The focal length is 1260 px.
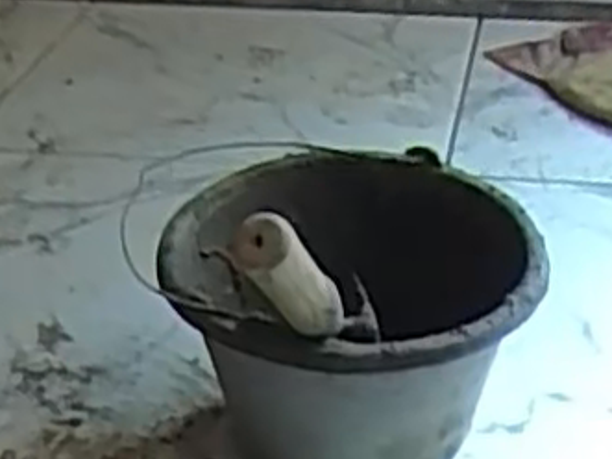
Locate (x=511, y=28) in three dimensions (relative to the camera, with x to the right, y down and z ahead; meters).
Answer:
(0.252, -0.246, 1.570)

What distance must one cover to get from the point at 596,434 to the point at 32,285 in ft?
1.596

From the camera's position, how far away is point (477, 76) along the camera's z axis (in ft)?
4.613

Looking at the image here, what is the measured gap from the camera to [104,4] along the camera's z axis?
161.4cm

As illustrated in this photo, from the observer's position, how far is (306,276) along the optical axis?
0.642 m

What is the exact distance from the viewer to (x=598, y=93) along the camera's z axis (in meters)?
1.347

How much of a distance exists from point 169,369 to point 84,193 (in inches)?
11.95

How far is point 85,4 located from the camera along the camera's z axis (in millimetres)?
1611

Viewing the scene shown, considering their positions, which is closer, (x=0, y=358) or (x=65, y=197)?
(x=0, y=358)

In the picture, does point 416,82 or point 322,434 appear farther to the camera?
point 416,82

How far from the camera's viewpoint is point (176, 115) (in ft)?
4.446

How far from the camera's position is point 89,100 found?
4.684 feet

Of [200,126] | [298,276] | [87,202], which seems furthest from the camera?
[200,126]

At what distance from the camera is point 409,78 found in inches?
56.33

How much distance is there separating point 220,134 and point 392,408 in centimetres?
61.2

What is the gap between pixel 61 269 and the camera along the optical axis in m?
1.089

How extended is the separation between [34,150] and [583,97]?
578mm

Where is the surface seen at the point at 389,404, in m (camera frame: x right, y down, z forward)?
(0.050, 0.105, 0.755)

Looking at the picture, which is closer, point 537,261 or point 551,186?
point 537,261

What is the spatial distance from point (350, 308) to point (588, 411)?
0.254 metres

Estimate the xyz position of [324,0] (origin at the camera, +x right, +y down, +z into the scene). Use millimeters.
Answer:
(24, -297, 1662)

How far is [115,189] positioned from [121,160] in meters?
0.075

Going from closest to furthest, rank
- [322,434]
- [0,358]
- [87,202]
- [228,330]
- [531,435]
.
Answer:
[228,330] < [322,434] < [531,435] < [0,358] < [87,202]
